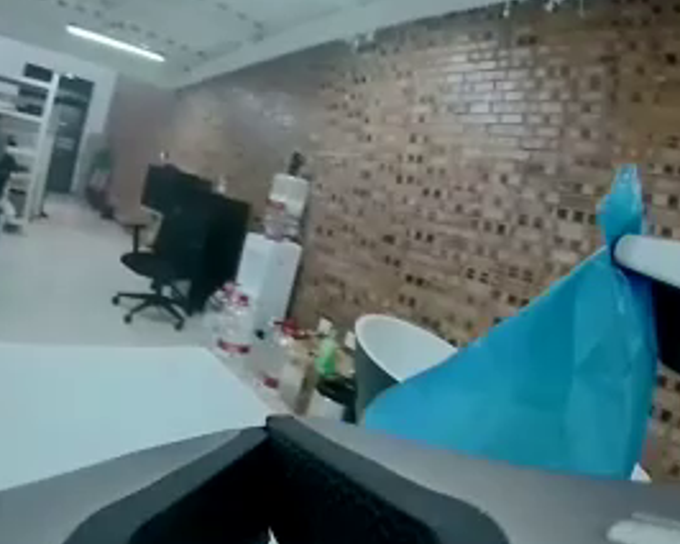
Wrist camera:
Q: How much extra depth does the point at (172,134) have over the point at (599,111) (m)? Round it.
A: about 3.1 m
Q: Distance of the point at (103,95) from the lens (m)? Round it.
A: about 4.6 m
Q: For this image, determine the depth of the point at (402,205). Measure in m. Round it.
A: about 2.2 m
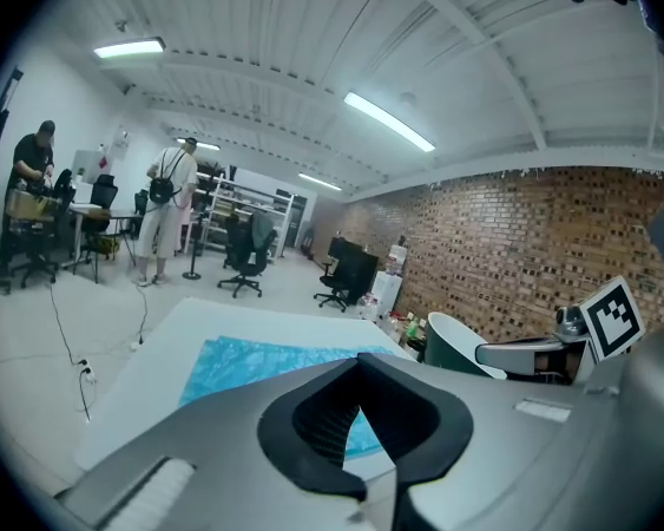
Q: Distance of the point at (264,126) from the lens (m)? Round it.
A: about 2.8 m
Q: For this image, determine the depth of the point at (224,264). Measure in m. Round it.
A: about 3.3 m
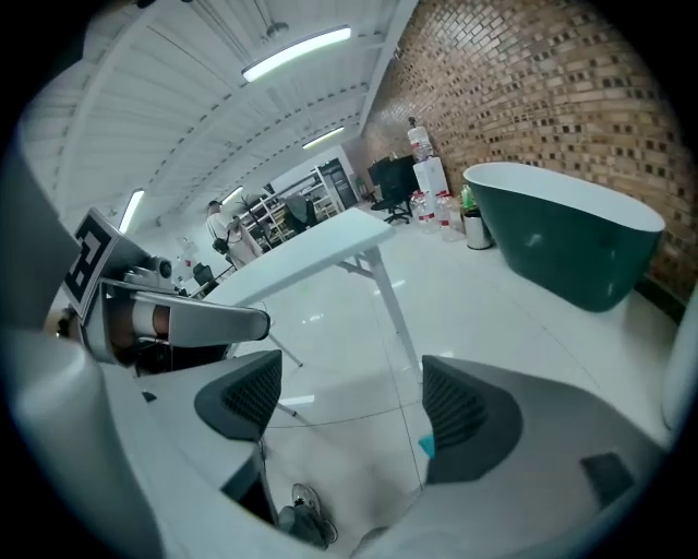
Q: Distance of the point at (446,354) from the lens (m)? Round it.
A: about 0.7 m
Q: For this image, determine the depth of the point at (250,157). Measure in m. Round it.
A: about 3.2 m
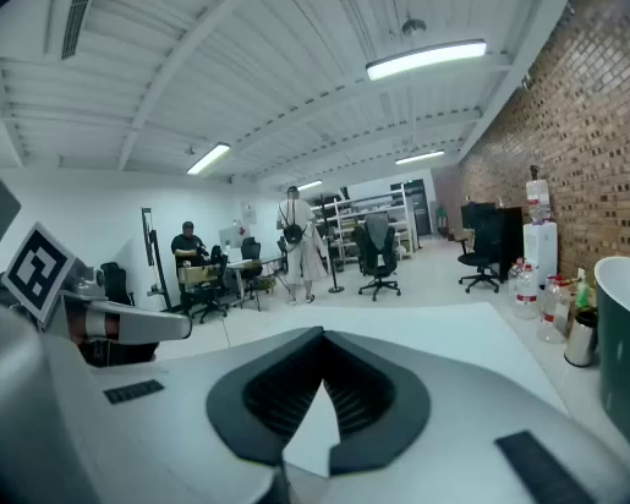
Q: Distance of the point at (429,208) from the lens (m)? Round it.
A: about 4.6 m
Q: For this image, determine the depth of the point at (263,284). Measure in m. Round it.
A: about 3.9 m
